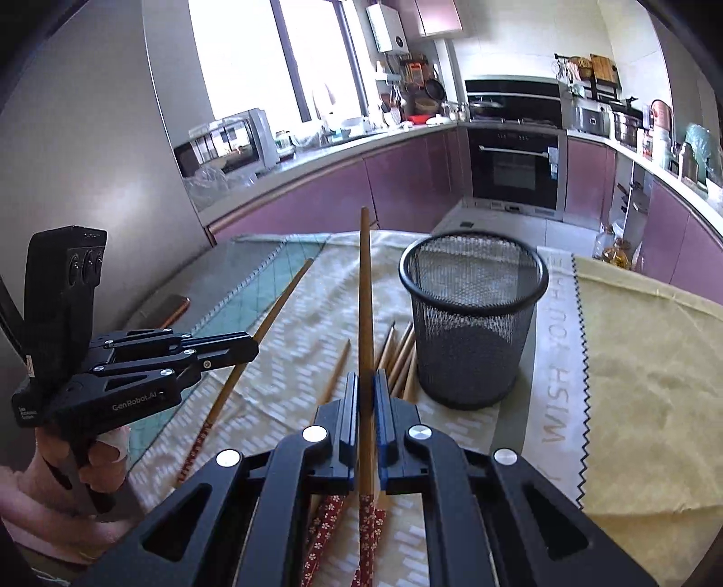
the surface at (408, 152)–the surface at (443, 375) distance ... 148.7 cm.
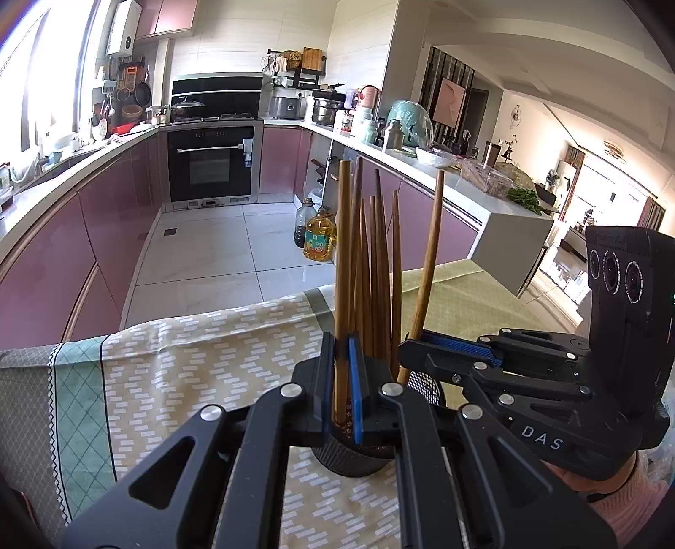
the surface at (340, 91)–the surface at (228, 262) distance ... 151.4 cm.
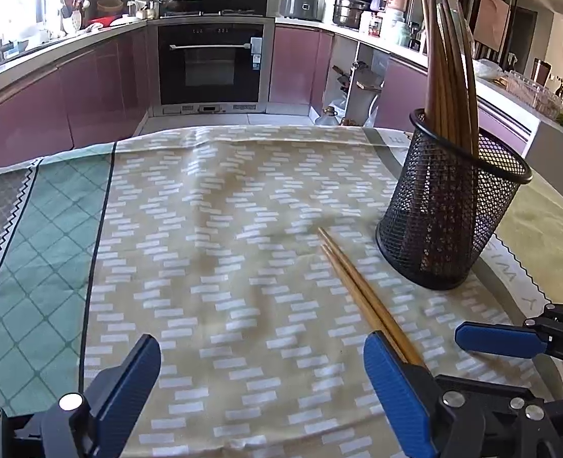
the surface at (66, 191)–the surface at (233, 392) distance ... 21.7 cm.
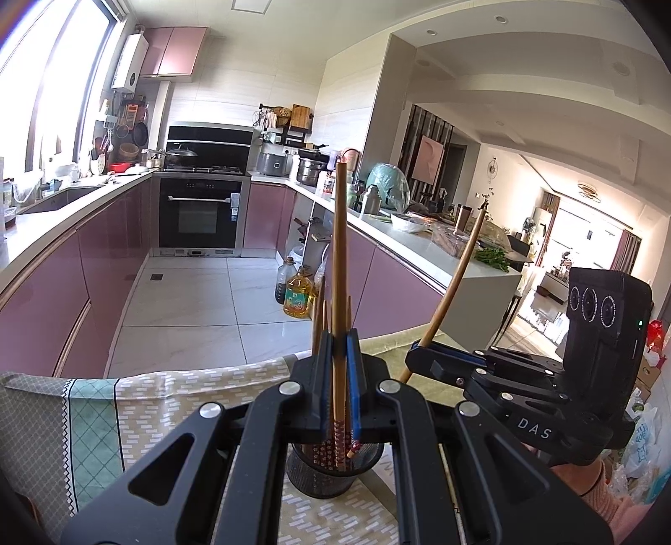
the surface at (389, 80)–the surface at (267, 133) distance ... 139.7 cm.
